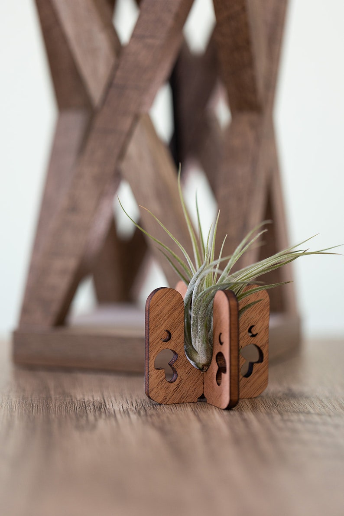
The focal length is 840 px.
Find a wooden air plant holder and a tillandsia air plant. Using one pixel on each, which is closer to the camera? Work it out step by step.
Wooden air plant holder: pixel (225, 350), depth ≈ 34.7 cm
Tillandsia air plant: pixel (216, 276), depth ≈ 38.7 cm
Comparison: 34.7 < 38.7
Answer: wooden air plant holder
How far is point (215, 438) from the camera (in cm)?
31.9
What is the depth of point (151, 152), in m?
0.45
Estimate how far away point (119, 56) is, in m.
0.46
